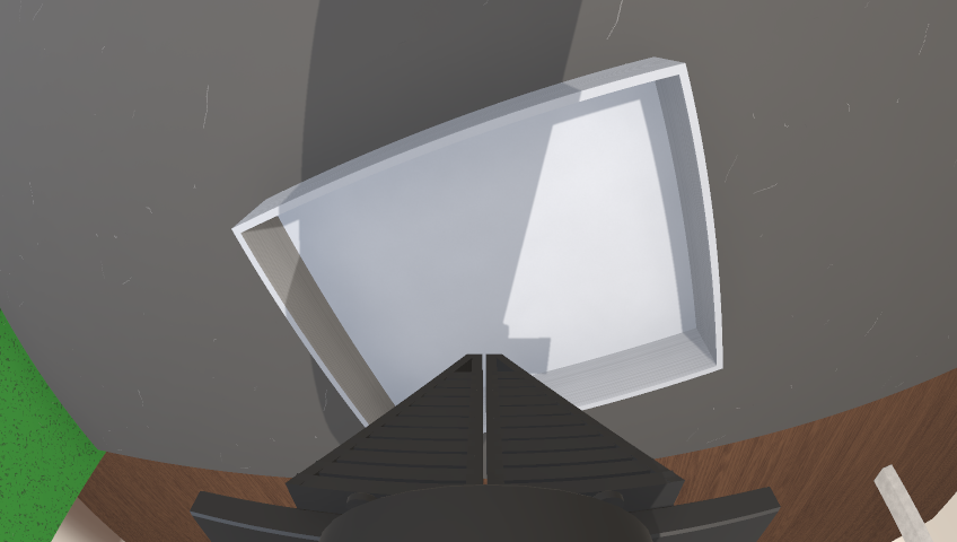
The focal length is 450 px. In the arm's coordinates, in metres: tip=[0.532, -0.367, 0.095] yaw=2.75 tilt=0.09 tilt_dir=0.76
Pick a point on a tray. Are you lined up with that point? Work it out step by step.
Tray: at (510, 246)
Going straight down, the gripper lands at: (491, 218)
Error right in the image ≈ 0.009 m
Error up in the image ≈ -0.015 m
Image right, in the arm's axes = (cos(yaw), sin(yaw)) = (cos(2.75), sin(2.75)) = (-0.924, 0.382)
Image up, in the arm's axes = (-sin(yaw), cos(yaw)) = (-0.382, -0.924)
Move = error right · image right + error up · image up = 0.009 · (-0.924, 0.382) + (-0.015) · (-0.382, -0.924) = (-0.003, 0.017) m
Target = tip + move = (0.532, -0.367) + (-0.003, 0.017) = (0.529, -0.350) m
Distance to move = √((-0.003)² + 0.017²) = 0.017 m
Lined up (within 0.02 m)? 0.017 < 0.02, so yes
